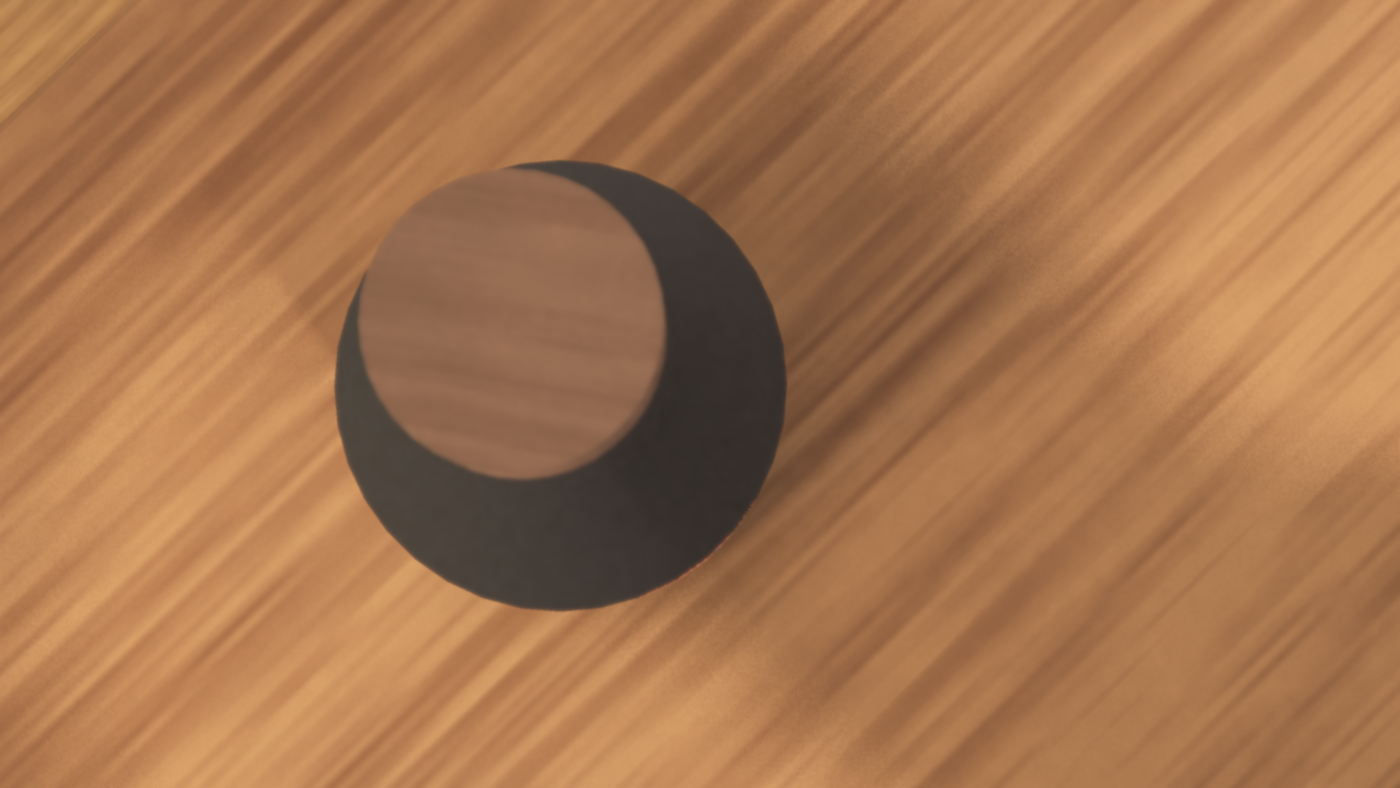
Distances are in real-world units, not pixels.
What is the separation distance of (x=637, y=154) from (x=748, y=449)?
0.16 metres

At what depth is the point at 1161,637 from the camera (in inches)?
19.46

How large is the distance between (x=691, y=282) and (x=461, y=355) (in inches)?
2.82

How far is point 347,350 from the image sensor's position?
1.159 ft

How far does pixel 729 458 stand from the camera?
0.34m

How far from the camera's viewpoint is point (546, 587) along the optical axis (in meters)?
0.35

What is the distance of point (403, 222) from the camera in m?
0.27

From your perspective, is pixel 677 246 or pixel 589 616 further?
pixel 589 616

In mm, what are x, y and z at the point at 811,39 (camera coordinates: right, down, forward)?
(21, -66, 502)

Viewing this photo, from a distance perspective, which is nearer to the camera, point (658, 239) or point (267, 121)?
point (658, 239)

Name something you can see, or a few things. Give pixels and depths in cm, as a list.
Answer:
- bottle [559,385]: 26.6 cm

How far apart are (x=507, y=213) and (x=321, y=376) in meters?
0.24

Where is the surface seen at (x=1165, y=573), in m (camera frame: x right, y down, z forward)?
(0.085, 0.033, 0.495)

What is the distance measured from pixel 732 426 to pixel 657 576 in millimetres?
25

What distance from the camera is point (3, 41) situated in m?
1.29

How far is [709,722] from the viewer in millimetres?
493

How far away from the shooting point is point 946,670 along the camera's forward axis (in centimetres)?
49.4
